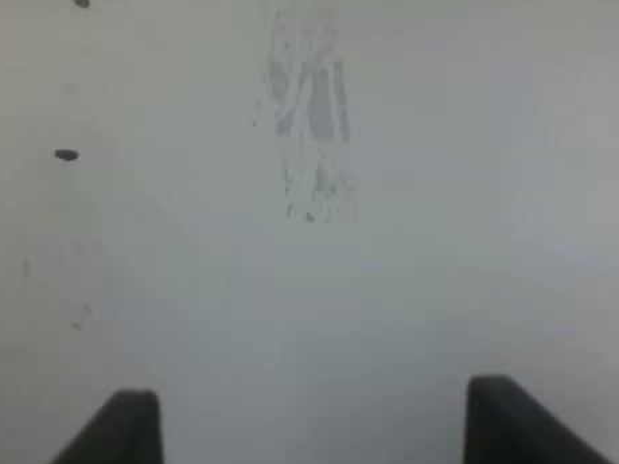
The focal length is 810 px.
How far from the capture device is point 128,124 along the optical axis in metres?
0.47

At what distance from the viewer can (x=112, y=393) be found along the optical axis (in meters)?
0.38

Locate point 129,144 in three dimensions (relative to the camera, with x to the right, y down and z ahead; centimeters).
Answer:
(-10.3, -5.0, 46.1)

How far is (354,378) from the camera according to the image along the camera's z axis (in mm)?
386

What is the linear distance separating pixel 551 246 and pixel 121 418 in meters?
0.36

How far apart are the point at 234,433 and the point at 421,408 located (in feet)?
0.29

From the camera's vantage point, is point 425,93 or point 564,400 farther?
point 425,93

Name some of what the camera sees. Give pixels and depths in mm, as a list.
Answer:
- grey scuff [308, 119]: 479 mm

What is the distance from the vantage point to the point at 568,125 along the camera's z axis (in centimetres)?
48.5

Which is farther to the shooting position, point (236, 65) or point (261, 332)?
point (236, 65)

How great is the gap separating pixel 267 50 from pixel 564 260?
220mm

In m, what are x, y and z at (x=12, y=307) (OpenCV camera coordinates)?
(-0.147, 0.037, 0.397)

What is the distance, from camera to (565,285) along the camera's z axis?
1.386 ft

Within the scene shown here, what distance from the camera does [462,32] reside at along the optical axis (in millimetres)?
528

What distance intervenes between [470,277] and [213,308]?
0.13 meters

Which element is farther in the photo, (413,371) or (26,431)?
(413,371)

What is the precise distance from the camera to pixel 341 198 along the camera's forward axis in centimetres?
44.6

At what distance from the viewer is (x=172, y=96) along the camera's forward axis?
48.3 centimetres
